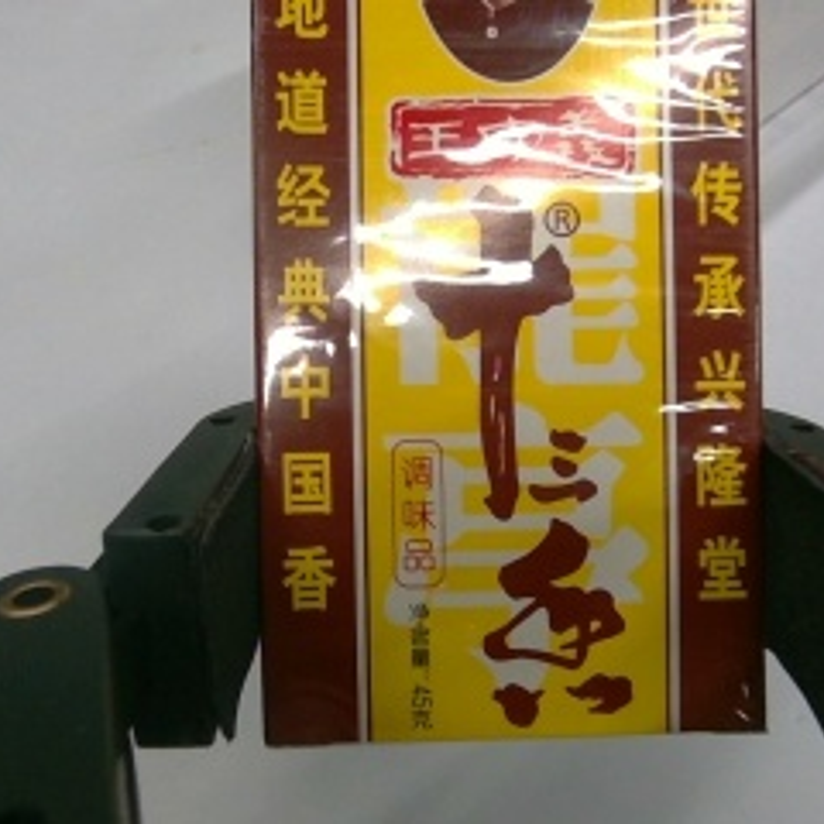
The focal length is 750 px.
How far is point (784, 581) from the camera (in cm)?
8.1
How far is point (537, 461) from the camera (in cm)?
8.5
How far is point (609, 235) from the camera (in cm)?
8.6
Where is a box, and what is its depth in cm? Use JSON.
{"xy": [506, 145], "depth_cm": 8.6}
